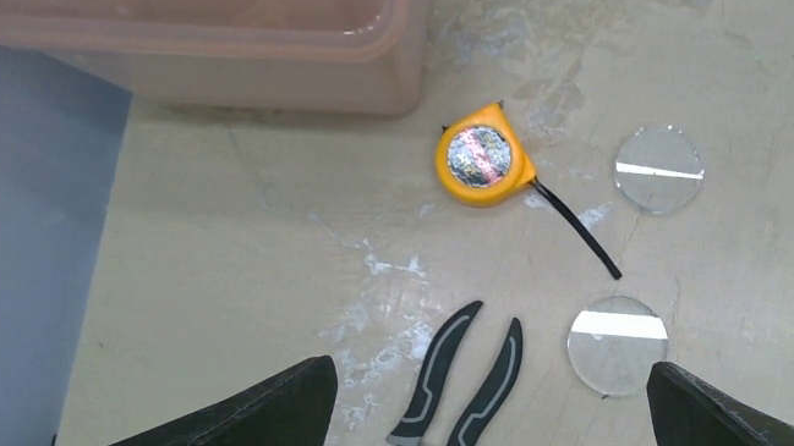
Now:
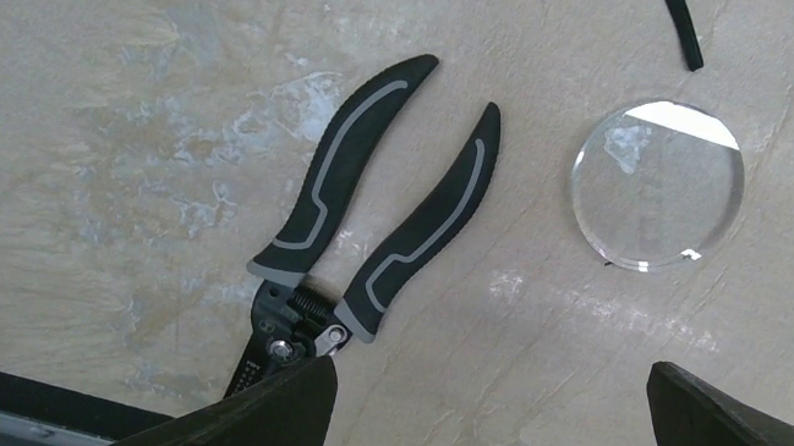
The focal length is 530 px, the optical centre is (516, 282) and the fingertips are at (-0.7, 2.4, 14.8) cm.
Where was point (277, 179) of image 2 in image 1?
[400, 384]
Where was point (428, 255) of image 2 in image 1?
[494, 411]
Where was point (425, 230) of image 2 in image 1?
[489, 395]
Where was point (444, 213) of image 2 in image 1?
[499, 382]
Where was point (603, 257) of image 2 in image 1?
[600, 392]
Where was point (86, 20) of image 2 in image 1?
[303, 320]
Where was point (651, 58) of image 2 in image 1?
[594, 278]
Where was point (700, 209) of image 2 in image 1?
[648, 351]
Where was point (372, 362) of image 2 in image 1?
out of view
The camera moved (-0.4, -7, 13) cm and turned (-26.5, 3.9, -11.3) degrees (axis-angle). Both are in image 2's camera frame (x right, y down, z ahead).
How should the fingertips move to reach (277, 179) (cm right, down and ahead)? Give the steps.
Same point in image 1: (400, 384)
Lens distortion: small
With the camera's turn undone = (400, 384) rotated by (26.5, -3.9, 11.3) degrees = (364, 105)
Parallax in x = 364 − 277 = 87 px
Pixels from centre = 364 − 516 = -152 px
Depth = (focal length × move right − pixels from centre × move ahead) ÷ parallax = (530 × (-0.4) − (-152) × 13) ÷ 87 = (-212 − (-1976)) ÷ 87 = 1764 ÷ 87 = 20.3 cm
Right of the camera ≈ -9.3 cm
Down from the camera ≈ -4.0 cm
From the fingertips = (right, down, depth) − fingertips = (-9.3, -4.0, 20.3) − (-0.7, 2.4, 14.8) = (-8.6, -6.4, 5.5) cm
If I closed now, would that point be between the fingertips? no
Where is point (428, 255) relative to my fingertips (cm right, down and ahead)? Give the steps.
Same point in image 1: (494, 411)
Lens distortion: small
With the camera's turn undone = (494, 411) rotated by (26.5, -3.9, 11.3) degrees = (457, 152)
Parallax in y = 152 − 255 = -103 px
Pixels from centre = 152 − 282 = -130 px
Depth = (focal length × move down − pixels from centre × move ahead) ÷ parallax = (530 × (-7) − (-130) × 13) ÷ (-103) = (-3710 − (-1690)) ÷ (-103) = -2020 ÷ (-103) = 19.6 cm
Right of the camera = (x − centre x) × depth ÷ focal length = (428 − 516) × 19.6 ÷ 530 = -3.3 cm
Down from the camera = (y − centre y) × depth ÷ focal length = (255 − 282) × 19.6 ÷ 530 = -1.0 cm
From the fingertips = (right, down, depth) − fingertips = (-3.3, -1.0, 19.6) − (-0.7, 2.4, 14.8) = (-2.6, -3.4, 4.8) cm
If I closed now, would that point be between the fingertips? no
